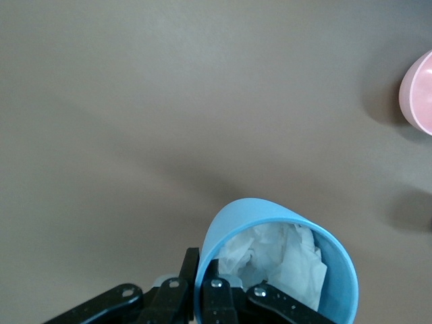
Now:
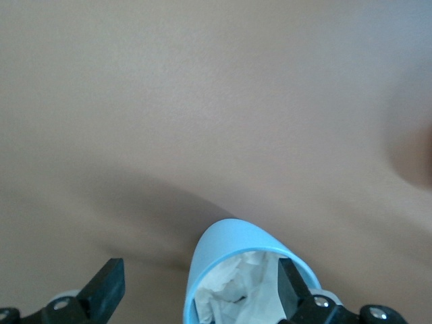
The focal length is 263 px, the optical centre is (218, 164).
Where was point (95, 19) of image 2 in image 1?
[186, 32]
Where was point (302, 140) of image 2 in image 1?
[309, 97]
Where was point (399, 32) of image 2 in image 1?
[370, 24]
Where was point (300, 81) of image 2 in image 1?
[307, 60]
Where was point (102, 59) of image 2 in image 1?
[191, 55]
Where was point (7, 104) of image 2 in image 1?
[140, 86]
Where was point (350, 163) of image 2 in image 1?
[338, 109]
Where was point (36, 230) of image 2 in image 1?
[159, 156]
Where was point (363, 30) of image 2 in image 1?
[347, 25]
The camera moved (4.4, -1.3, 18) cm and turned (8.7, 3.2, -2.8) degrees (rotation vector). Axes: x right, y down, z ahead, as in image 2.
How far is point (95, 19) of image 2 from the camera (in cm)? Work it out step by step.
Same point in image 1: (186, 32)
Lens distortion: small
Without the rotation = (186, 32) rotated by (-8.7, -3.2, 2.8) degrees = (179, 76)
Shift in x = 179 - 95 = 84 px
Pixels from centre = 179 - 218 = -39 px
Depth = (focal length * move right - pixels from centre * move ahead) / shift = (263 * 4.4 - (-39) * 18) / 84 = (1157.2 - (-702)) / 84 = 1859.2 / 84 = 22.1 cm
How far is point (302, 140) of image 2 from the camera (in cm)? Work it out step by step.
Same point in image 1: (309, 97)
Lens distortion: small
Without the rotation = (309, 97) rotated by (-8.7, -3.2, 2.8) degrees = (293, 143)
Shift in x = 293 - 302 = -9 px, too small to triangulate
Depth: about 24.1 cm
